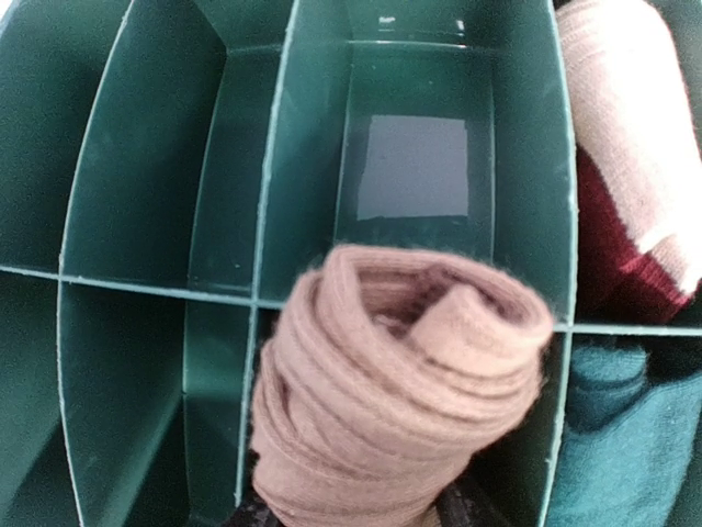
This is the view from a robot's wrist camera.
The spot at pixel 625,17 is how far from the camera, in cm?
The spot at pixel 625,17 sits about 7 centimetres away.
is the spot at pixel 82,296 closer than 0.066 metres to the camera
no
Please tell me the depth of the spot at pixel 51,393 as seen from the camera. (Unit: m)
0.12 metres or so.
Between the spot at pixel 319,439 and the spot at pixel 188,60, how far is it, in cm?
It comes to 14 centimetres.
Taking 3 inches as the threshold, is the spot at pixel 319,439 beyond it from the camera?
no
